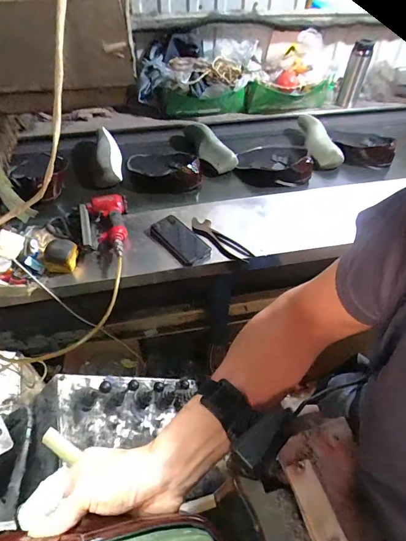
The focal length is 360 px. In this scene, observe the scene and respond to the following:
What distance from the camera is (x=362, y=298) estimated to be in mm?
420

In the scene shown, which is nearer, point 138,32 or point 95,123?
point 138,32

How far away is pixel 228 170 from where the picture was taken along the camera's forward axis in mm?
1152

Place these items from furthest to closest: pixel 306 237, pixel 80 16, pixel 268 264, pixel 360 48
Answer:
1. pixel 360 48
2. pixel 306 237
3. pixel 268 264
4. pixel 80 16

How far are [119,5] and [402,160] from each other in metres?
0.90

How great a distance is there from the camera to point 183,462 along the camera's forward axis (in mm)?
330

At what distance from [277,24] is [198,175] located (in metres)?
0.60

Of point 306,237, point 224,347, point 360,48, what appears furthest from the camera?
point 224,347

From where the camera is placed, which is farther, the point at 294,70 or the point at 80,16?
the point at 294,70

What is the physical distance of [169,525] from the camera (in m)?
0.30

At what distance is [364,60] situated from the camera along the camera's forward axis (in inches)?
48.25

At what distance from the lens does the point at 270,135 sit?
4.149 ft

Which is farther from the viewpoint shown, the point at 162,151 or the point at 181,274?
the point at 162,151

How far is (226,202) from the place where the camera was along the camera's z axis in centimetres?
104.3

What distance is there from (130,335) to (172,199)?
642 mm

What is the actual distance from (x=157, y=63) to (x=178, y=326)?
978mm

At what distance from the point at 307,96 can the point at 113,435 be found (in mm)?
1236

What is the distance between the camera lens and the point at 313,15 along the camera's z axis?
1.15m

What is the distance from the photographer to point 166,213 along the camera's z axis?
1.03 metres

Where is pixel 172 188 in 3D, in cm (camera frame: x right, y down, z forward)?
(-9.5, -25.9, 111.5)

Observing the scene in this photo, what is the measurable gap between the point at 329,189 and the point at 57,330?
109.1 centimetres

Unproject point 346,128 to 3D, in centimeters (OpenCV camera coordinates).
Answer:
(51.2, -50.6, 126.7)

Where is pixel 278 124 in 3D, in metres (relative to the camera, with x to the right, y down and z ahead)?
(0.272, -0.530, 1.289)
